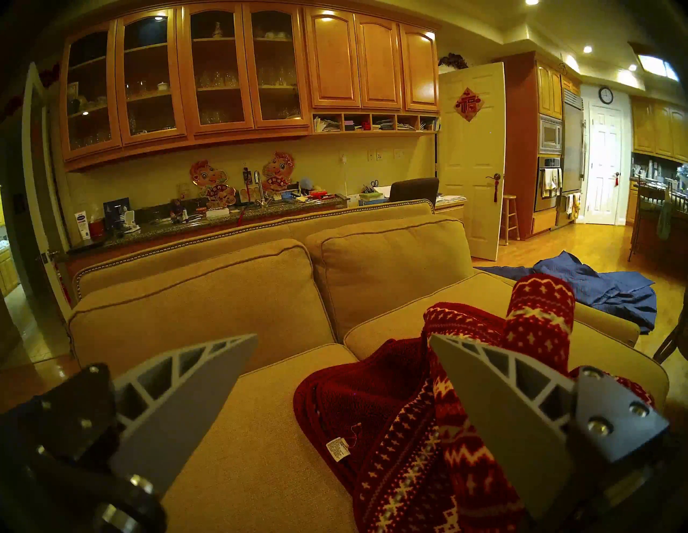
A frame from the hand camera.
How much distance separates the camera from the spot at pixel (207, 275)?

24.6 inches

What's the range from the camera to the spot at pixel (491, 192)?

99.8 inches

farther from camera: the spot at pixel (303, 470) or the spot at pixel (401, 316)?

The spot at pixel (401, 316)

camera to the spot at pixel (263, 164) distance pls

81.1 inches

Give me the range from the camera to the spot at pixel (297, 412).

17.0 inches

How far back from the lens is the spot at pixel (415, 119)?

90.4 inches

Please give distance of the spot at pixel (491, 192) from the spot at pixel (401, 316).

96.2 inches

